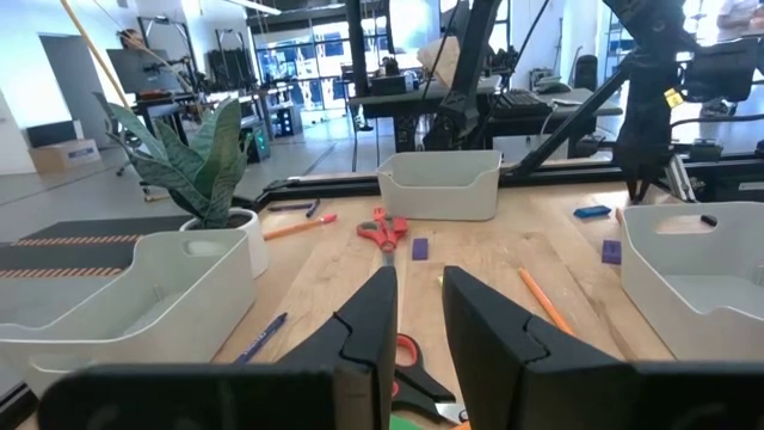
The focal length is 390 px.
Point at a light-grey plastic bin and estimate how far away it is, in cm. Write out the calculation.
Position in the image: (451, 197)
Edges: (380, 185), (497, 185)
Span in the image = 497 - 380 = 117 px
Actual span: about 17.5 cm
Depth = focal length * actual span / span in the image = 390 * 17.5 / 117 = 58.3 cm
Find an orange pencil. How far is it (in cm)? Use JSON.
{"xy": [529, 281], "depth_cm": 41.9}
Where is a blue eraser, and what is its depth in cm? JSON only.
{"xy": [598, 210], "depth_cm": 57.7}
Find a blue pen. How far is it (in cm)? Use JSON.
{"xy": [271, 329], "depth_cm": 38.8}
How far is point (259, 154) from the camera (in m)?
4.202
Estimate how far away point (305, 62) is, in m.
4.271
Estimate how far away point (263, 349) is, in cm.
36.5
